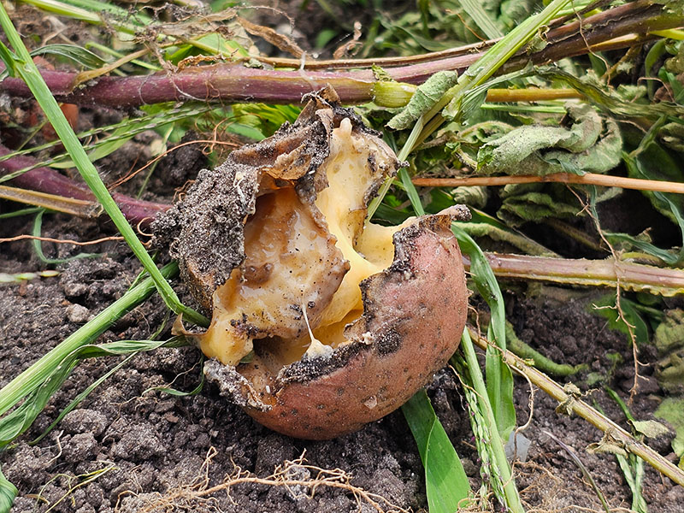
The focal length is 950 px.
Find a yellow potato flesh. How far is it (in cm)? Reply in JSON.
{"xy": [294, 262], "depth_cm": 22.8}
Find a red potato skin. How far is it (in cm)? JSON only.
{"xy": [387, 342], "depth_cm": 22.1}
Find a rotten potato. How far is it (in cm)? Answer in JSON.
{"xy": [315, 277], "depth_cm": 22.5}
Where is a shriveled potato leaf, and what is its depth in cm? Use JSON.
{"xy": [556, 148], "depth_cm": 28.6}
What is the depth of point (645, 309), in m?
0.31
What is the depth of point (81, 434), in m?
0.24
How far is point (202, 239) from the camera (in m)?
0.23
